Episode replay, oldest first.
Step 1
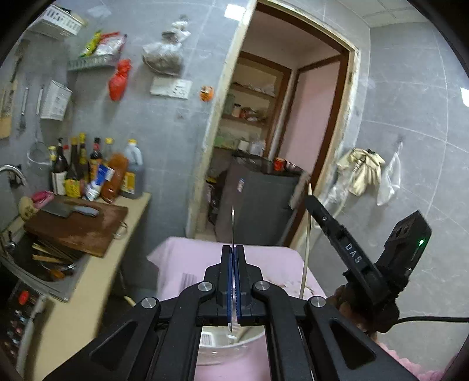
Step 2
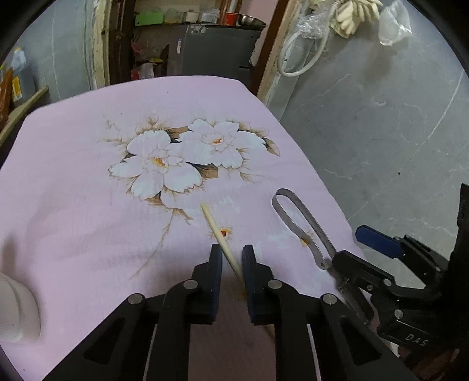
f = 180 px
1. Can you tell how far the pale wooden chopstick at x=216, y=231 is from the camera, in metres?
0.131m
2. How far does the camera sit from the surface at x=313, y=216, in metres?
0.159m
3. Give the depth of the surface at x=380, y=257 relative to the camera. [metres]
0.453m
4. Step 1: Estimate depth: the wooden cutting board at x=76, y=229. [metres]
0.396m
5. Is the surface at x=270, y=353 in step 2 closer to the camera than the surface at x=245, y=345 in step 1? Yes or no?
yes
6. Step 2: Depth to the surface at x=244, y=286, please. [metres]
0.112m
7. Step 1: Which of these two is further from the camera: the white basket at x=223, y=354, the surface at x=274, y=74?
the surface at x=274, y=74
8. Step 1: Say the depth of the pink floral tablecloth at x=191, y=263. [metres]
0.487m
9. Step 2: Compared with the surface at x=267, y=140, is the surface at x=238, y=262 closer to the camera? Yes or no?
yes
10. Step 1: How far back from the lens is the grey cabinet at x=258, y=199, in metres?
1.366m
